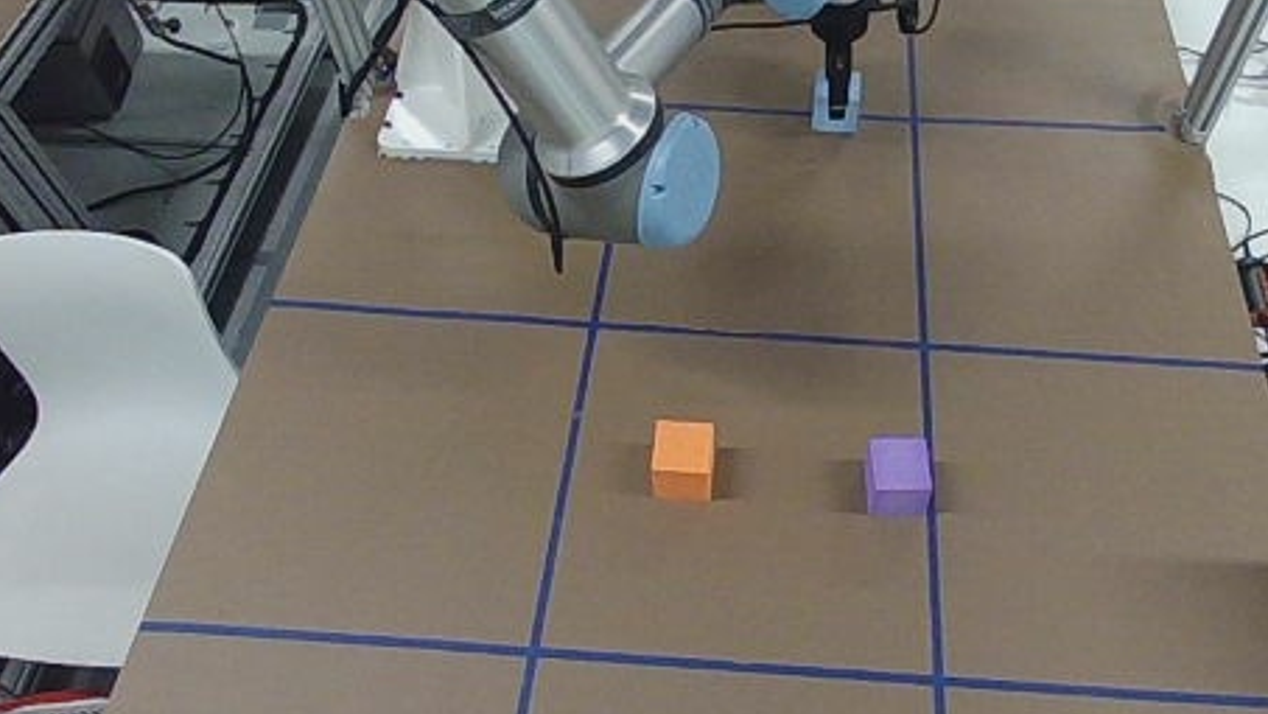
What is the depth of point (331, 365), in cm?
120.8
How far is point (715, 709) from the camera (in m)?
0.985
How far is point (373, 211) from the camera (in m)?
1.353
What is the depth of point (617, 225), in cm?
89.9
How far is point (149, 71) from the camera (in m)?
2.592
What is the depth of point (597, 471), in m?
1.132
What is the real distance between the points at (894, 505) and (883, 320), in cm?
25.8
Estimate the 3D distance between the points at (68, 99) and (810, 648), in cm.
235.6
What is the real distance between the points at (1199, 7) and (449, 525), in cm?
149.7
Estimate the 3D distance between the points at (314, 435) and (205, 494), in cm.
12.5
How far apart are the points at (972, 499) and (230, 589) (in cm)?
77.8
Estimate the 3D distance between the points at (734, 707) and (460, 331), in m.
0.552
